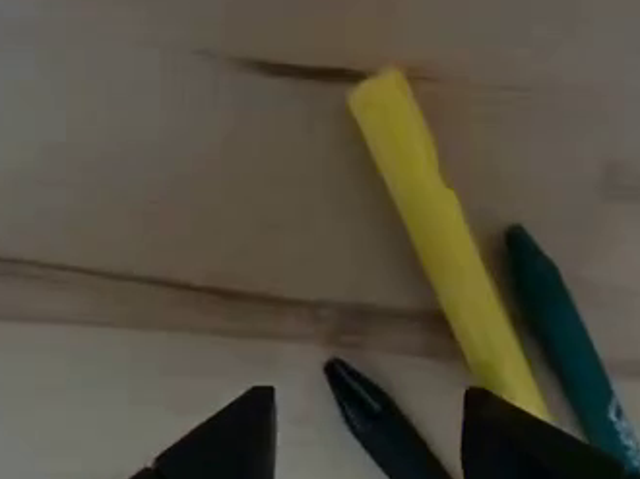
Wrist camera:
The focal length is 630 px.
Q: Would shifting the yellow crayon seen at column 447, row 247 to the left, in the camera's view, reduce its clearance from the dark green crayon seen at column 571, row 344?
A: No
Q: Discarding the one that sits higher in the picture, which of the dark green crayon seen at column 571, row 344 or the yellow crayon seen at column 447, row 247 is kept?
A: The dark green crayon
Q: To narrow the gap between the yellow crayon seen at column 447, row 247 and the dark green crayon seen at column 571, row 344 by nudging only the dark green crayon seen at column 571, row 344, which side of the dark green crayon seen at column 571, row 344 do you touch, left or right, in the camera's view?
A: Right
